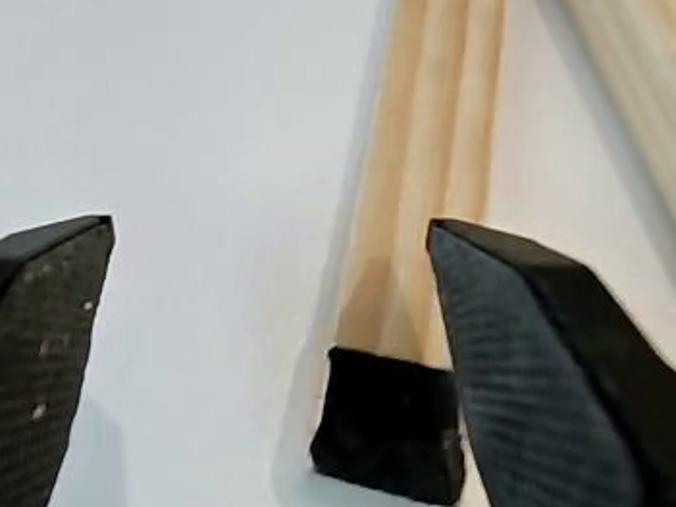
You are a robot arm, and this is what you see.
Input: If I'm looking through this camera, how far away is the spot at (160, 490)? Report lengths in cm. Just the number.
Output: 10.9
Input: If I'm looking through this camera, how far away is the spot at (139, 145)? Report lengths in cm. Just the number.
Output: 12.8
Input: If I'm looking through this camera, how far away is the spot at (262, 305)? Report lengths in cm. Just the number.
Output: 12.1
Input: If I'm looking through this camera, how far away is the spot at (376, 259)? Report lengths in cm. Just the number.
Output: 12.3
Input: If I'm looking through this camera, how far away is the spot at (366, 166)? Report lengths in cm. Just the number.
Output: 13.1
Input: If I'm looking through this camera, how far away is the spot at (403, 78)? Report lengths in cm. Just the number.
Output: 13.7
